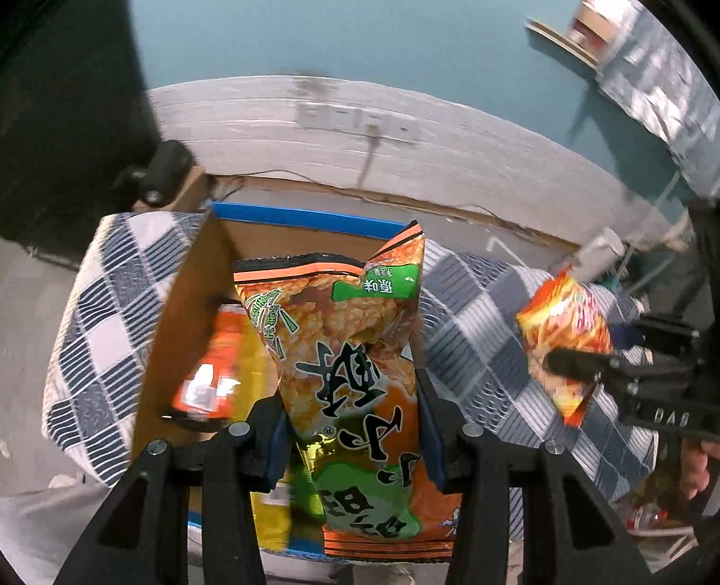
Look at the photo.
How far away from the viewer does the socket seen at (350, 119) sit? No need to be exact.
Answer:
About 27 inches.
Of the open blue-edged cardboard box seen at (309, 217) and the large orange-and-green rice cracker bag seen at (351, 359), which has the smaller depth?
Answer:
That's the large orange-and-green rice cracker bag.
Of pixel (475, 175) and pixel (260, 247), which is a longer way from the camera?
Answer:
The farther one is pixel (475, 175).
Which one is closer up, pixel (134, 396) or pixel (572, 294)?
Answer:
The closer one is pixel (572, 294).
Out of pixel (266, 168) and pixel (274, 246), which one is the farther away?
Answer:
Pixel (266, 168).
